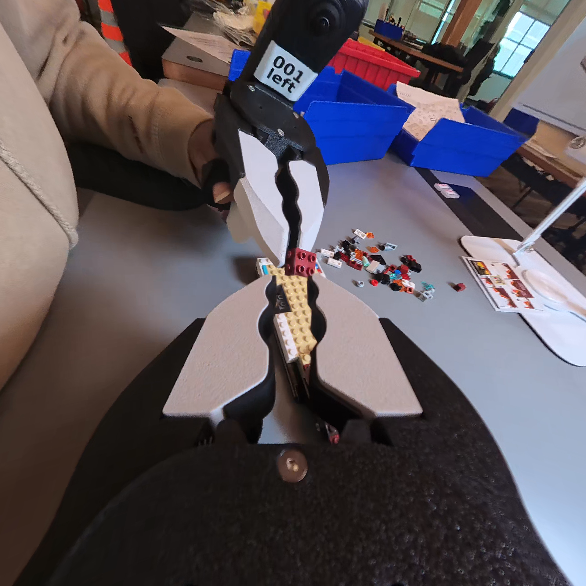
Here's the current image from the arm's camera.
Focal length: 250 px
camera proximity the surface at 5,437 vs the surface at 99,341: The surface at 5,437
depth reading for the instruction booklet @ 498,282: 34.9 cm
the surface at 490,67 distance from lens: 405.8 cm
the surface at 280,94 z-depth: 19.8 cm
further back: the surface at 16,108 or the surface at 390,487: The surface at 16,108
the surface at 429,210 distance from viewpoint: 44.8 cm
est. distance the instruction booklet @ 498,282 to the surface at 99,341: 46.7 cm
